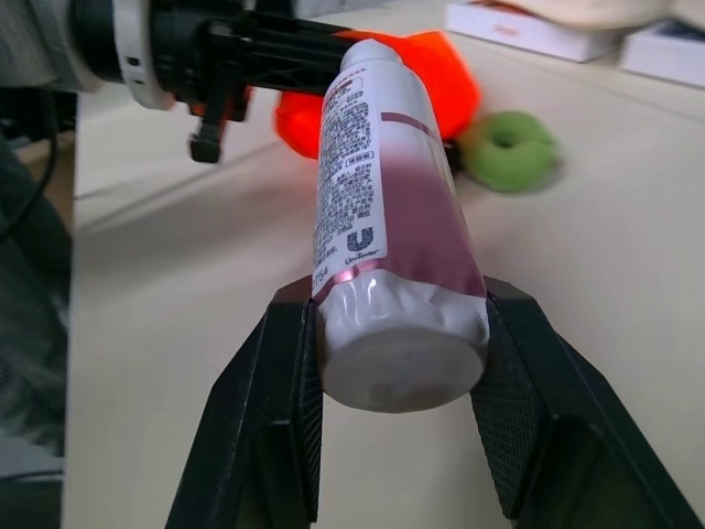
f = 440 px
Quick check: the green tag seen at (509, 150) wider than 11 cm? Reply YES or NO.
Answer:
NO
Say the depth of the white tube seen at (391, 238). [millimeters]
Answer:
about 77 mm
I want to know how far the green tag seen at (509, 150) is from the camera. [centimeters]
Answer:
about 24.2 cm
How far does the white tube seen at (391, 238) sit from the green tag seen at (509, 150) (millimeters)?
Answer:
about 193 mm
